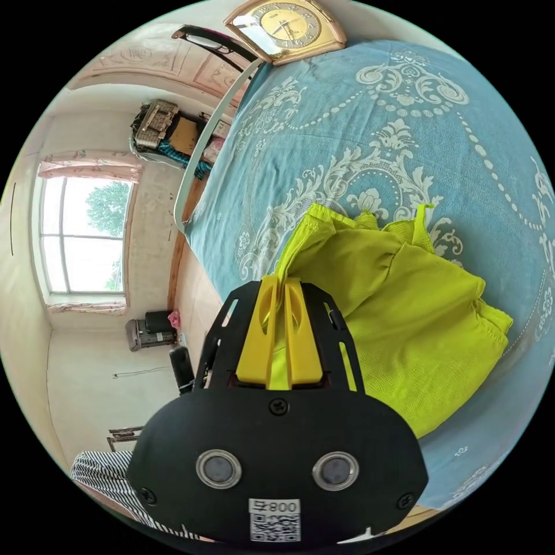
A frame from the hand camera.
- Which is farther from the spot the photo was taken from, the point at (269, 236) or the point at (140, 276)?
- the point at (140, 276)
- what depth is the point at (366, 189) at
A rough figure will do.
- 0.2 metres
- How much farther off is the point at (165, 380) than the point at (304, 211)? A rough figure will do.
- 2.3 metres
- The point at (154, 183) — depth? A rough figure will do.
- 2.0 metres
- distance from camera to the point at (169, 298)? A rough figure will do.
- 3.5 metres
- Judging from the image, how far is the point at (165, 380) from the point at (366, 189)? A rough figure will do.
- 4.2 metres
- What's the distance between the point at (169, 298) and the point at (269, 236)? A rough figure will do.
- 4.2 metres
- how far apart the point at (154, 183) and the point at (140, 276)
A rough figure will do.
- 2.0 metres
